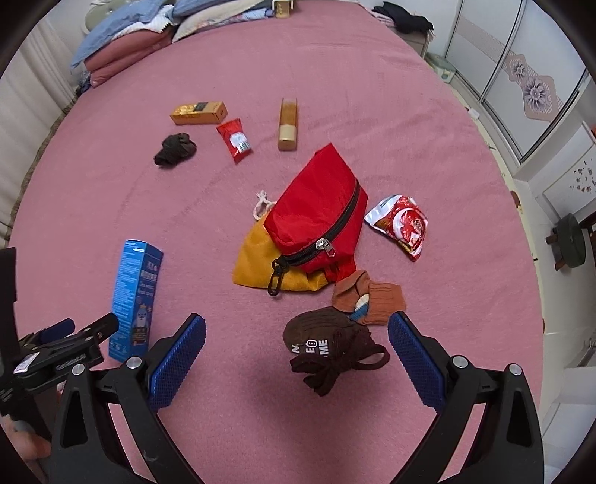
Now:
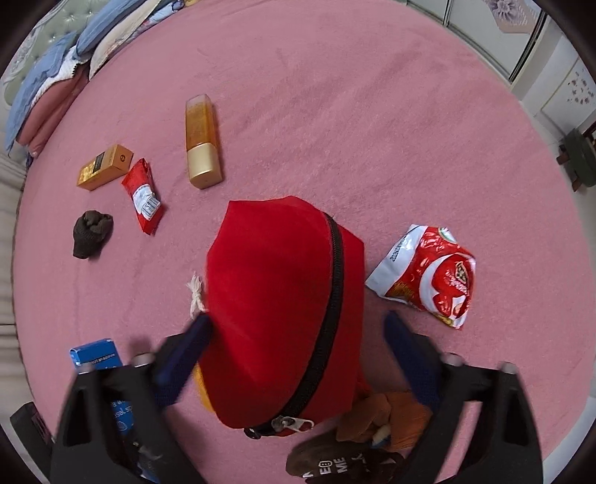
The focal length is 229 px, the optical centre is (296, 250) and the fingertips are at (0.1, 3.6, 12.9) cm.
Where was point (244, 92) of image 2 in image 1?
[318, 107]
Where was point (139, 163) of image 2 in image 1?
[237, 120]
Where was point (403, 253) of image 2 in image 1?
[387, 205]
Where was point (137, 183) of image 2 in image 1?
[236, 130]
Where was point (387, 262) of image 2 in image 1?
[378, 207]
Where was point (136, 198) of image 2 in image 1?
[234, 137]
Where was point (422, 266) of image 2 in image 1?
[396, 210]
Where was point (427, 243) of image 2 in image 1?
[400, 201]
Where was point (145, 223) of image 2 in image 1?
[237, 154]
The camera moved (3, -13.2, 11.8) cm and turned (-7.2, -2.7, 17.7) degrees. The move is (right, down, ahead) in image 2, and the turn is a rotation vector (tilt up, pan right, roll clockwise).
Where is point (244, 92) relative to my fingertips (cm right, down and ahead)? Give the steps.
In image 1: (318, 107)
Lens distortion: too large to triangulate
Depth ≈ 22.6 cm
Right of the camera ≈ -6.3 cm
Down from the camera ≈ -19.2 cm
From the fingertips = (right, down, depth) - fingertips = (-6.3, -19.2, 22.6) - (0.1, 3.6, 12.9) = (-6.4, -22.8, 9.7) cm
Is that point where the fingertips would close? no
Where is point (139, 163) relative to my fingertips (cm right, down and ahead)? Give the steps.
In image 1: (237, 120)
Lens distortion: too large to triangulate
Depth ≈ 22.4 cm
Right of the camera ≈ -19.8 cm
Down from the camera ≈ -11.0 cm
From the fingertips = (right, down, depth) - fingertips = (-19.8, -11.0, 22.4) - (0.1, 3.6, 12.9) = (-19.9, -14.6, 9.5) cm
Is that point where the fingertips would close? no
